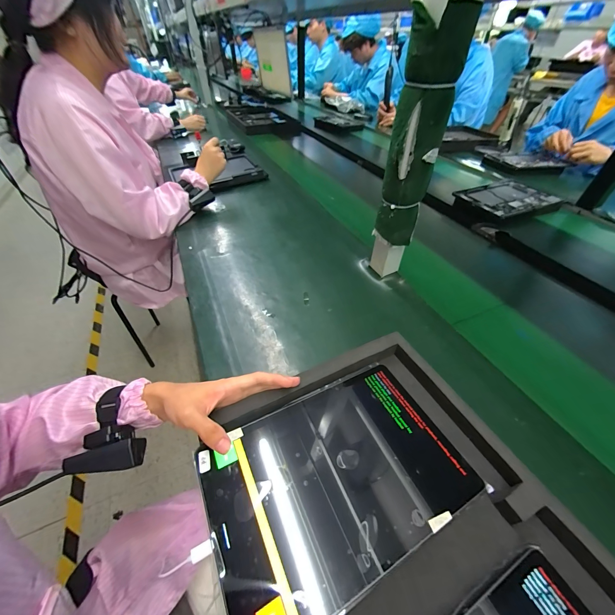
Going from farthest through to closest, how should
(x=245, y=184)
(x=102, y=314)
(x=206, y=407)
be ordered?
(x=102, y=314)
(x=245, y=184)
(x=206, y=407)

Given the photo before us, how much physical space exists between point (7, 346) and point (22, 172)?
90.8cm

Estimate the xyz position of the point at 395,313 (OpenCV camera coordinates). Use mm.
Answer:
(153, 10, 464)

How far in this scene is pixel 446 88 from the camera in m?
0.32

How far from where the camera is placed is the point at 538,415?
33.1cm

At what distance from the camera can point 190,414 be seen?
0.27m

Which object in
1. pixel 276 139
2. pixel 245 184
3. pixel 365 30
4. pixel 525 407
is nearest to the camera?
pixel 525 407

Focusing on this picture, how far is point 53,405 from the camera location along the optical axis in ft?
1.01

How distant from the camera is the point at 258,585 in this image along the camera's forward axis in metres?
0.21

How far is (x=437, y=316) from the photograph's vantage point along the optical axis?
44.5cm

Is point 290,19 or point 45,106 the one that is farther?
point 290,19

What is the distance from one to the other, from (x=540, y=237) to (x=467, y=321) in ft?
1.78

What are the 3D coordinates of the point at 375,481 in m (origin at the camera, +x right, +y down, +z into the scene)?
(0.278, 0.708, 1.088)

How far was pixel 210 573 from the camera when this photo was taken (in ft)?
1.26

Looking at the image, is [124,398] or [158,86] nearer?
[124,398]

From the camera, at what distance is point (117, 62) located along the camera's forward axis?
0.58 m

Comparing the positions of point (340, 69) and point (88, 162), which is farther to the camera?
point (340, 69)

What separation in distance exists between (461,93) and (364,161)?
0.78 meters

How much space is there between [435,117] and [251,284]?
1.271 ft

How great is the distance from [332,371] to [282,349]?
0.10m

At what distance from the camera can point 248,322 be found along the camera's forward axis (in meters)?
0.46

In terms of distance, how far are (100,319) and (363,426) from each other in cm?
146.3

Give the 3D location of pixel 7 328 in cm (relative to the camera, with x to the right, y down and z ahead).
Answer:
(-147.5, 10.4, 131.6)
